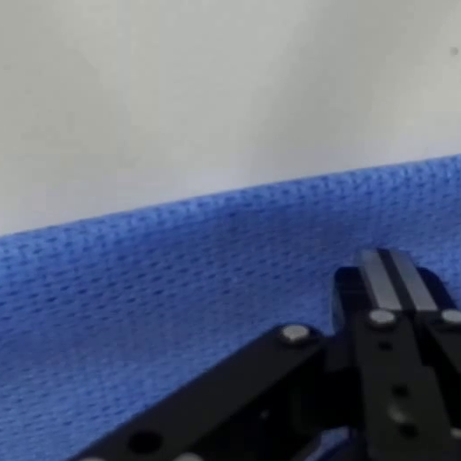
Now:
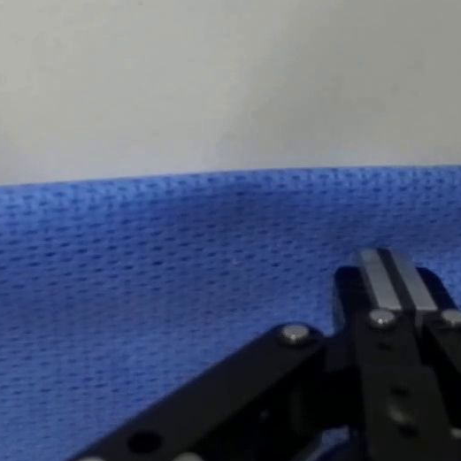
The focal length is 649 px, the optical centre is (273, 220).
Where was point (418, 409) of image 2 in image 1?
on the gripper
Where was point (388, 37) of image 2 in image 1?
out of view
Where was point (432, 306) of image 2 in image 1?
on the gripper
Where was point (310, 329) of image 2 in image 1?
on the gripper
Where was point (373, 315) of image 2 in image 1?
on the gripper
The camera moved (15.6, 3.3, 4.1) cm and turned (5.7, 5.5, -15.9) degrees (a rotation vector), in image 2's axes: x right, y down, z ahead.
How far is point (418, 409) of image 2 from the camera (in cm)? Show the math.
In image 1: it moves with the camera, so can't triangulate
Depth by eye ≈ 9.6 cm
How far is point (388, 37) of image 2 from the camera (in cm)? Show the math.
In image 1: out of view, so can't triangulate
Depth by eye ≈ 16.5 cm
